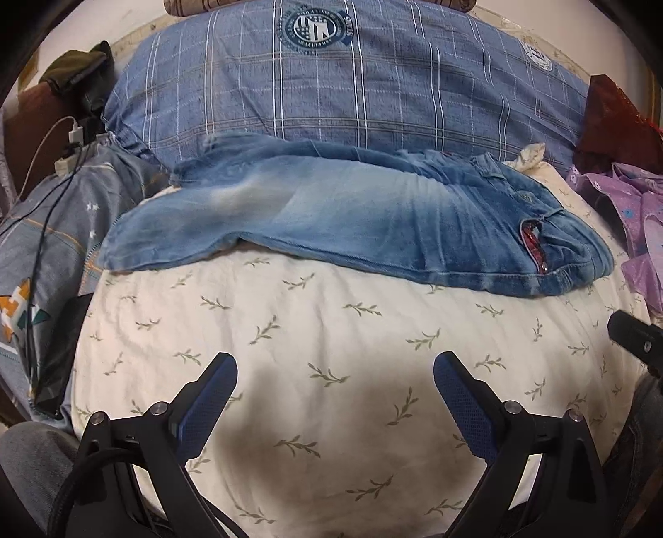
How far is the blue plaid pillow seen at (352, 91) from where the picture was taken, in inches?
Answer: 15.4 inches
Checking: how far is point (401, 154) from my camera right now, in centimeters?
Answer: 43.1 centimeters
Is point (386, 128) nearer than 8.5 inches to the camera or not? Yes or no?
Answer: No
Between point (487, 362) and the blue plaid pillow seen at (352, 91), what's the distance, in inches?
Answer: 19.2 inches
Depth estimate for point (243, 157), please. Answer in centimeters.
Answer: 35.2 centimeters
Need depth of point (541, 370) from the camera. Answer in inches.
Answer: 5.7 inches
